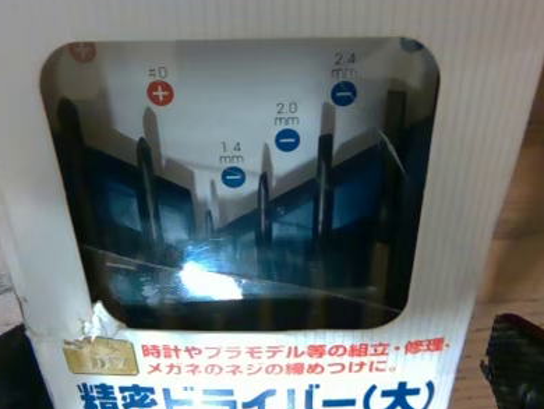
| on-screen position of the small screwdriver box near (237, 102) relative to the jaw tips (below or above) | above |
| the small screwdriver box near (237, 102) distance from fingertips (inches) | 2.1 |
